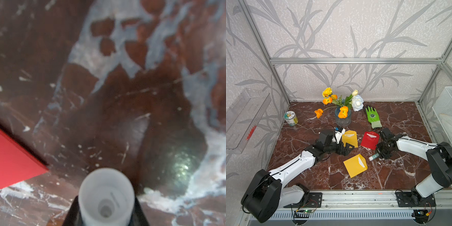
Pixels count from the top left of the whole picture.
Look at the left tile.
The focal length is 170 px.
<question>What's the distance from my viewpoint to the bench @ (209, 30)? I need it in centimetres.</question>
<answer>4.2 centimetres</answer>
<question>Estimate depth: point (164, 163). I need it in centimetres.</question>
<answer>7.4 centimetres</answer>
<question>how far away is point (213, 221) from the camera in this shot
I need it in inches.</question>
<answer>3.7 inches</answer>
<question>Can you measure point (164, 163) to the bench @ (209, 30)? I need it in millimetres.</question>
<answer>50 millimetres</answer>
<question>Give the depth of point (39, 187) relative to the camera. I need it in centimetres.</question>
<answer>11.5 centimetres</answer>
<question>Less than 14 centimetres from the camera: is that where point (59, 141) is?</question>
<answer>yep</answer>
